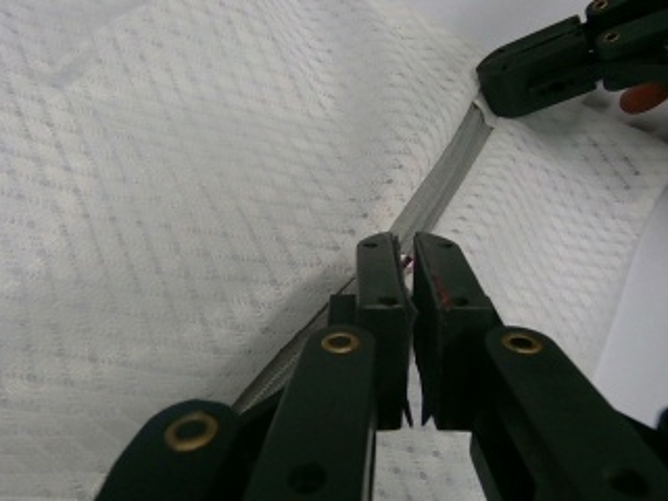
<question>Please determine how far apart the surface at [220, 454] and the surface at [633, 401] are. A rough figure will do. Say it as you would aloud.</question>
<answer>fifteen centimetres</answer>
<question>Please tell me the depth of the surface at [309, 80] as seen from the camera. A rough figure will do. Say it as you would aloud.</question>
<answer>eighteen centimetres</answer>
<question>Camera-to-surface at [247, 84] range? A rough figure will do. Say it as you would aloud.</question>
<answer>seventeen centimetres</answer>
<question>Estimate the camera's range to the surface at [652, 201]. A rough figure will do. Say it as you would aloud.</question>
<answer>eighteen centimetres</answer>
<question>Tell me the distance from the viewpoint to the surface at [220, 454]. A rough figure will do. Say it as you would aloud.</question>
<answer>five centimetres</answer>
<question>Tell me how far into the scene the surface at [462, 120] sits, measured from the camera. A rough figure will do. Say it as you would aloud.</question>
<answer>eighteen centimetres</answer>
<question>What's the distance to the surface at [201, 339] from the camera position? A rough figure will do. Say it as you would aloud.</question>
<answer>thirteen centimetres</answer>
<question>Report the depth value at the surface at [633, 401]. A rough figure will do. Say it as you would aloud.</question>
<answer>fifteen centimetres</answer>
